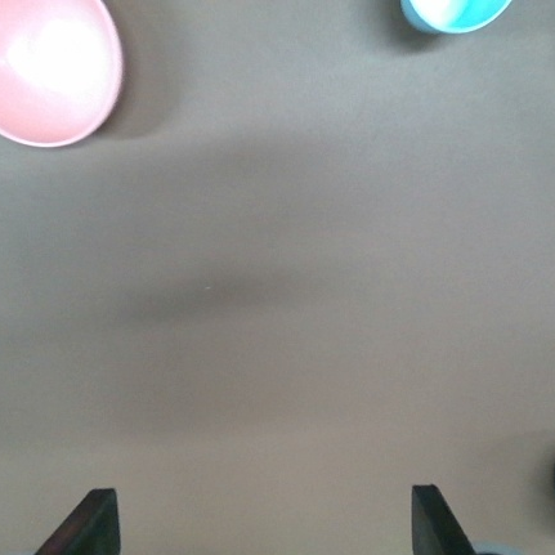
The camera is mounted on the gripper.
1. How far does the pink bowl at column 27, row 67 sit to either side of the jaws?
[A] left: 21.4 centimetres [B] right: 21.4 centimetres
[A] left: 21.4 centimetres
2. The pink bowl at column 27, row 67 - up or down from the gripper axis in the wrist image?
[A] down [B] up
[B] up
3. Determine the axial distance between the fingertips and the pink bowl at column 27, row 67.
[A] 11.5 centimetres [B] 17.9 centimetres [C] 27.7 centimetres [D] 7.4 centimetres
[C] 27.7 centimetres
